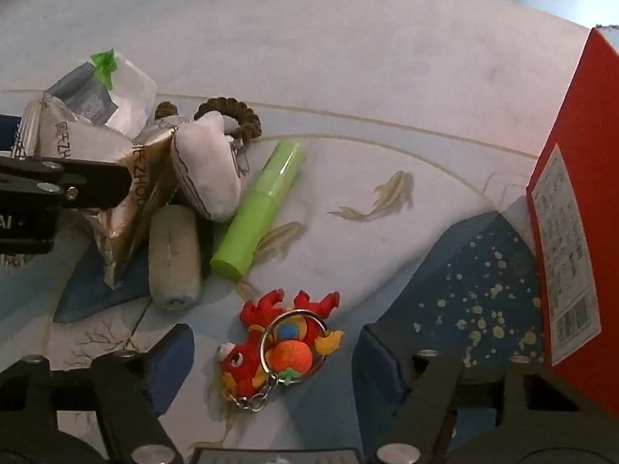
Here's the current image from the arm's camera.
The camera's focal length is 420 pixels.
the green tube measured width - 18 millimetres.
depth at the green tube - 198 millimetres.
